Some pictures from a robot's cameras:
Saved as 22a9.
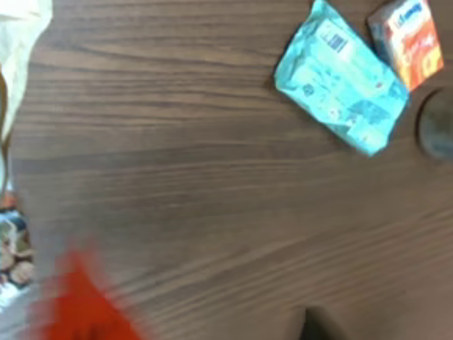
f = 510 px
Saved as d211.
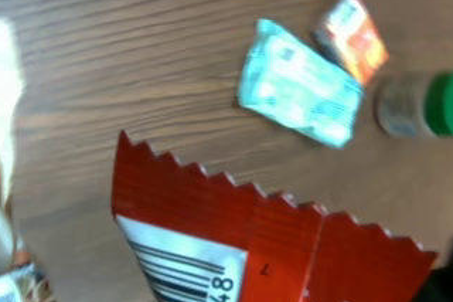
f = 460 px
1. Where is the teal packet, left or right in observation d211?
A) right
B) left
A
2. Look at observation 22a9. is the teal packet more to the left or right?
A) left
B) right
B
